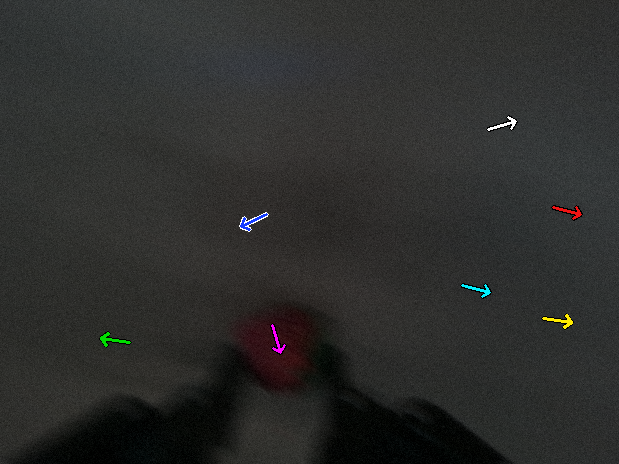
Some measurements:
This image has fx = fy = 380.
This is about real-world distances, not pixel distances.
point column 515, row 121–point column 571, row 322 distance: 94 mm.
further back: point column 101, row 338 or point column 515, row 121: Point column 101, row 338.
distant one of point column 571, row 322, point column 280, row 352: Point column 571, row 322.
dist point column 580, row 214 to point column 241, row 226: 137 mm.
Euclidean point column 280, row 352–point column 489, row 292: 92 mm.
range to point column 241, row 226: 149 mm.
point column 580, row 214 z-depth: 149 mm.
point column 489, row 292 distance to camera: 159 mm.
